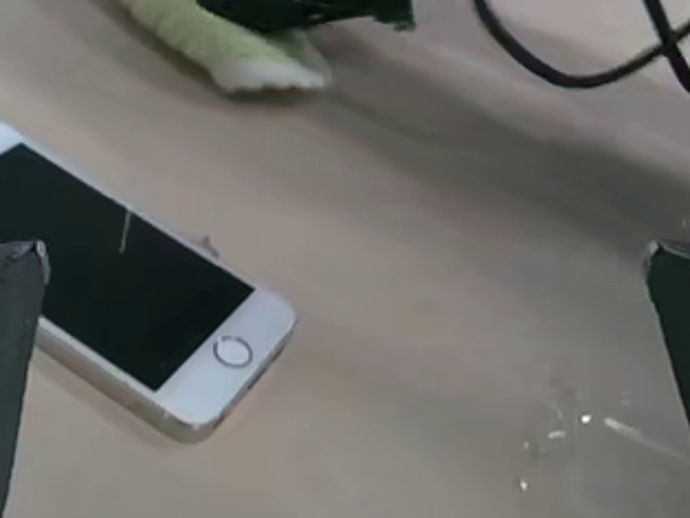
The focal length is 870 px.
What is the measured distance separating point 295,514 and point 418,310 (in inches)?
3.46

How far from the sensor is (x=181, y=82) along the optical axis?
0.314m

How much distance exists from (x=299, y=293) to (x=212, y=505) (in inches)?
3.11

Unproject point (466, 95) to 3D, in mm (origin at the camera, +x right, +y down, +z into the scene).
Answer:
(52, -71, 381)

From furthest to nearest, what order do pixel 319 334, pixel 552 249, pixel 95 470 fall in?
1. pixel 552 249
2. pixel 319 334
3. pixel 95 470

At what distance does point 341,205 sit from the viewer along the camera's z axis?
29.3cm

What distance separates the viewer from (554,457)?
0.785 ft

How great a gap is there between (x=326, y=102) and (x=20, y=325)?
0.258 meters

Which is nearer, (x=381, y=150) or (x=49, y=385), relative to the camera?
(x=49, y=385)

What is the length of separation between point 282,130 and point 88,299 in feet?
0.387

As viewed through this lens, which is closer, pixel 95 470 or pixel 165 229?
pixel 95 470

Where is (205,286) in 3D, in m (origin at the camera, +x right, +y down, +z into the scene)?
(-0.039, 0.007, 0.237)

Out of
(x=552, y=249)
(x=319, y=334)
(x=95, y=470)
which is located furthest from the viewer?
(x=552, y=249)

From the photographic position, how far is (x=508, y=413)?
24.7 cm

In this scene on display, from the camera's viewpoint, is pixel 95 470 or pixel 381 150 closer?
pixel 95 470

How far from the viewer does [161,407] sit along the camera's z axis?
0.202m

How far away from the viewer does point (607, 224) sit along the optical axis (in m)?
0.340

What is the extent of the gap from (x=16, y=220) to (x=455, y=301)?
134 millimetres

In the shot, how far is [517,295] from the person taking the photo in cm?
28.9

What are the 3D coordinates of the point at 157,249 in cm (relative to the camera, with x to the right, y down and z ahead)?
(-5.3, -0.3, 24.2)

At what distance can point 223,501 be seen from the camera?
193mm

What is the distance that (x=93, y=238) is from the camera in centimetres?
23.6

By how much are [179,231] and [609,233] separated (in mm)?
168
